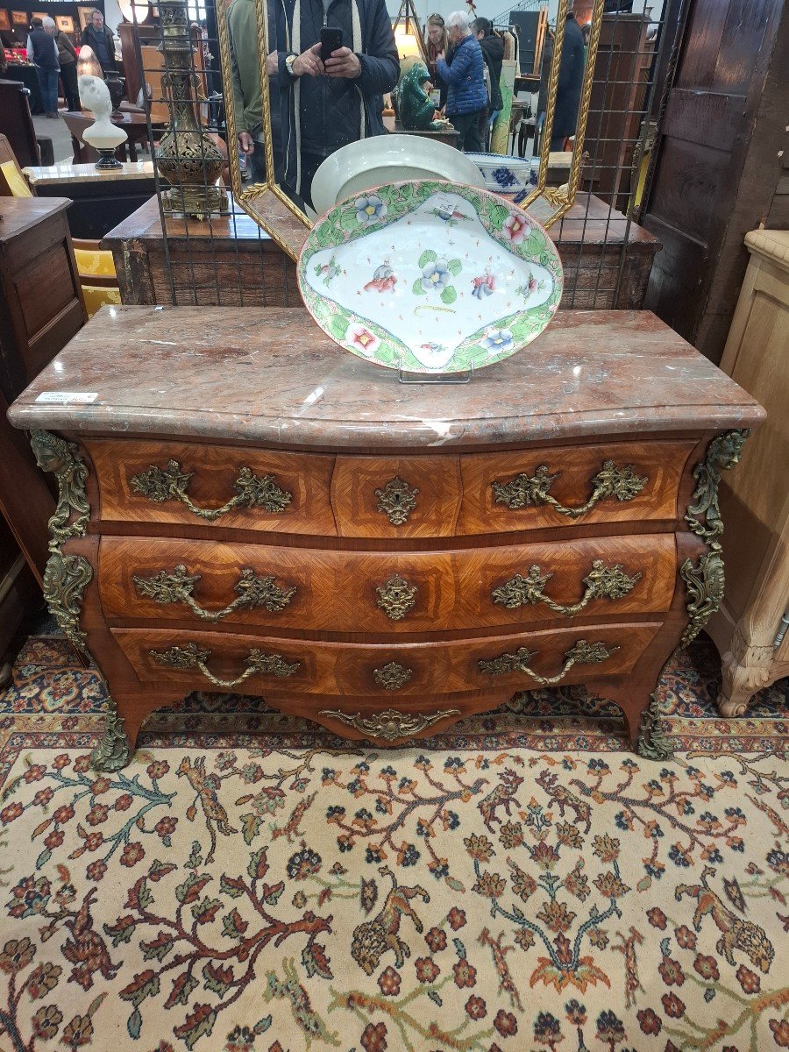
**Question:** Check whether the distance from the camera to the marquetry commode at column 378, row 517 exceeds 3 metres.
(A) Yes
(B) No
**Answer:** (B) No

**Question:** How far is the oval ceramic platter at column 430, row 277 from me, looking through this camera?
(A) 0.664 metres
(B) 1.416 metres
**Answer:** (B) 1.416 metres

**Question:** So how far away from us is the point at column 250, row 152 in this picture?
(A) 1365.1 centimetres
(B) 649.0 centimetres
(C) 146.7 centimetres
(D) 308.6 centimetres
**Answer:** (C) 146.7 centimetres

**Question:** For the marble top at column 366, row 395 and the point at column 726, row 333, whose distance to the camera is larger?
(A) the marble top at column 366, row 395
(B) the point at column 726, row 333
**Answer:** (B) the point at column 726, row 333

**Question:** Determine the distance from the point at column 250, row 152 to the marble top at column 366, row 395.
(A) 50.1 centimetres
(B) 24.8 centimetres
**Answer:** (A) 50.1 centimetres

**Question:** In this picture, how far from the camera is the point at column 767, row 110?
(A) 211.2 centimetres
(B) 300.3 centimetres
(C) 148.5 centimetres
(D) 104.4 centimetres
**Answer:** (C) 148.5 centimetres

